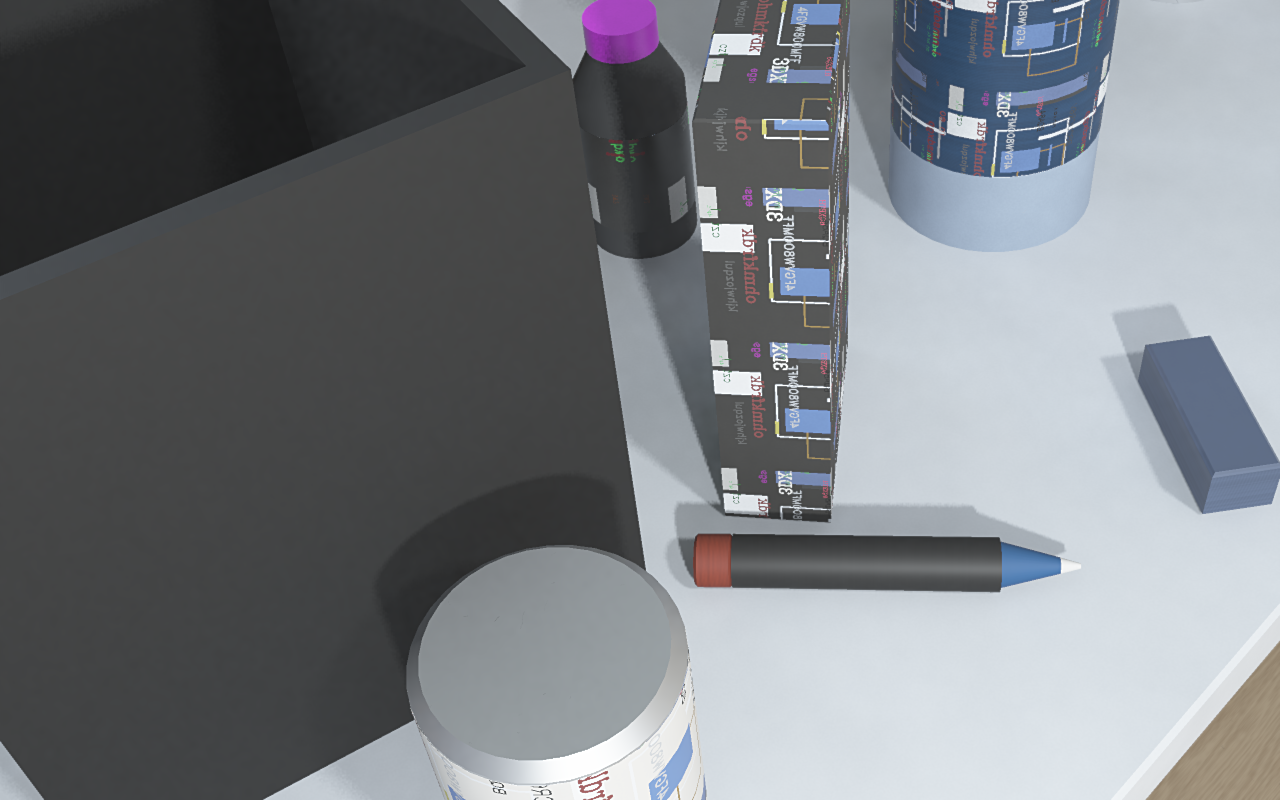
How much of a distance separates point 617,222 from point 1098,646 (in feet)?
0.888

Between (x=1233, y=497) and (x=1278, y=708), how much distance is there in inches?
31.46

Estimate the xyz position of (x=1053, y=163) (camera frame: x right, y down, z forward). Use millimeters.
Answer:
(168, -96, 615)

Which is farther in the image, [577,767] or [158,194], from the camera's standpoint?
[158,194]

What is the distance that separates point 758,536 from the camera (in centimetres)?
52.7

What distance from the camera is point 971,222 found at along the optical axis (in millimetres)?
636

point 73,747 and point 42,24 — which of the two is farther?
point 42,24

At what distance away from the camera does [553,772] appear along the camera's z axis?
36.8cm

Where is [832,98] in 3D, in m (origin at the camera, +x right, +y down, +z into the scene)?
(0.056, -0.087, 0.436)

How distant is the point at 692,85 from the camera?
0.751 meters

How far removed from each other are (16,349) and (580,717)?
15.9cm

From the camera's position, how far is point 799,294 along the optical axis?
47.2cm

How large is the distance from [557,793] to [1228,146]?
0.468 metres

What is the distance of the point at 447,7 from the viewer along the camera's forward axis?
0.420 metres

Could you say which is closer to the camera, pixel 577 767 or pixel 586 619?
pixel 577 767

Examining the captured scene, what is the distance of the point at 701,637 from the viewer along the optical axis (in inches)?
20.53

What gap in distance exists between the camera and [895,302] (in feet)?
2.062

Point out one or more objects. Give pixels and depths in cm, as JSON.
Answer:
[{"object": "bottle", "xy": [634, 132], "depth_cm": 61.5}, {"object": "block", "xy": [1209, 425], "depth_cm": 53.7}]
